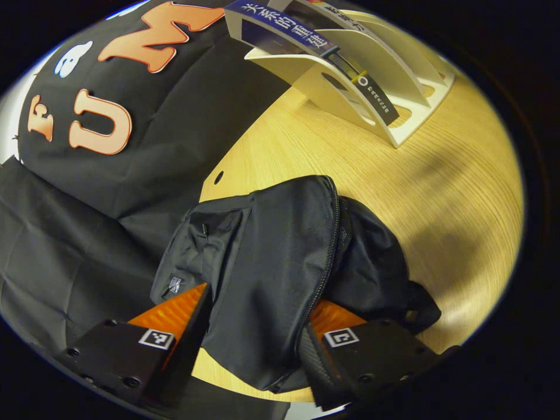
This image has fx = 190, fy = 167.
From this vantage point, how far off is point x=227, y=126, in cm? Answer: 59.5 centimetres.
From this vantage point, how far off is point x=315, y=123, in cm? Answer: 32.6 centimetres.
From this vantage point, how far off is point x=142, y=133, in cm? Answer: 48.8 centimetres.
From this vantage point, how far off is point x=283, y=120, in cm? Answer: 44.5 centimetres.
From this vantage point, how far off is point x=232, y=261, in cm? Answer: 25.4 centimetres.
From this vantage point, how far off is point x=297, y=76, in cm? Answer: 19.0 centimetres.
